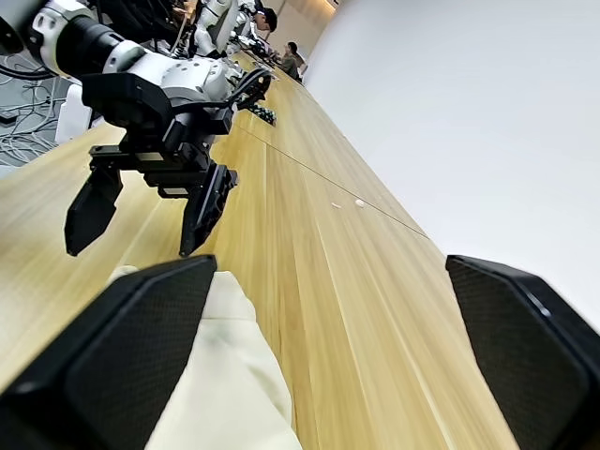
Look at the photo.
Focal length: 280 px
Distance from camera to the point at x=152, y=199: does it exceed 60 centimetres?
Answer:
nope
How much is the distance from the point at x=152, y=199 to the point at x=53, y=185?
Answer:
In the real scene, the point at x=152, y=199 and the point at x=53, y=185 are separated by 10.1 centimetres, point to point.
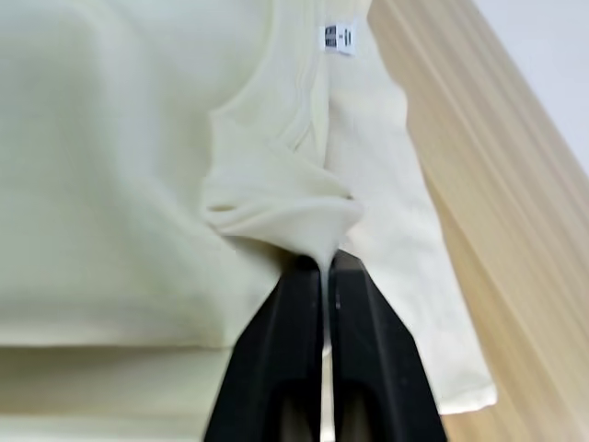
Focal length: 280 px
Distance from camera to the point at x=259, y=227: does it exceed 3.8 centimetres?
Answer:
yep
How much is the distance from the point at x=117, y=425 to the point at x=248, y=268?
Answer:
In the real scene, the point at x=117, y=425 and the point at x=248, y=268 are separated by 7.6 centimetres, point to point.
